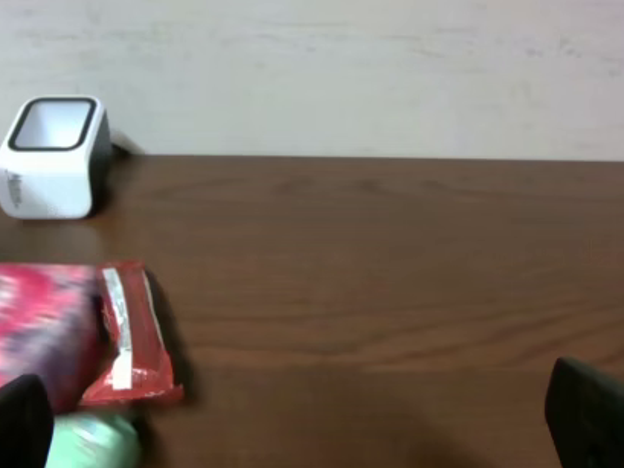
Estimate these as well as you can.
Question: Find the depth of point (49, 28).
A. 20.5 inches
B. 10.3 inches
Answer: A

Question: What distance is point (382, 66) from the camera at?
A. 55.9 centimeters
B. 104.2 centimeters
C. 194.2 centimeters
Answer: A

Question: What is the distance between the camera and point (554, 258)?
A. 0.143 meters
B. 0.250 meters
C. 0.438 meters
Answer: C

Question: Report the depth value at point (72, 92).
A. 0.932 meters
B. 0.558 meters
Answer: B

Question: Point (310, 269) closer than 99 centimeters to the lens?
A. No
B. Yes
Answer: B

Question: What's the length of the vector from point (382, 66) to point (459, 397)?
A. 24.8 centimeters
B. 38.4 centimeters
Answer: B

